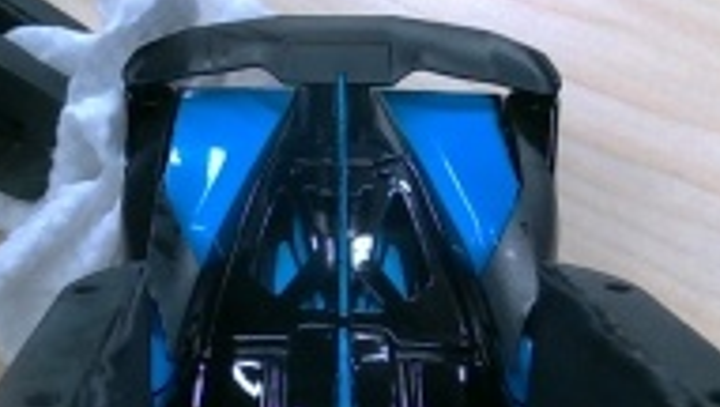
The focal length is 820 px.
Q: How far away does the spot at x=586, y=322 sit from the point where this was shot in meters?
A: 0.081 m
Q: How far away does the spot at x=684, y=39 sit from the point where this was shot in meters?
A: 0.189 m
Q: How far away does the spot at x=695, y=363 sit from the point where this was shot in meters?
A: 0.073 m
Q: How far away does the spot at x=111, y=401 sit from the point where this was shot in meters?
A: 0.071 m
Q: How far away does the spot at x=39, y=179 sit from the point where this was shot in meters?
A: 0.133 m
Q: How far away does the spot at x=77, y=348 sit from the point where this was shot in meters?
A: 0.072 m
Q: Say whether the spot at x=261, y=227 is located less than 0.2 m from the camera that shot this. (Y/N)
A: Y
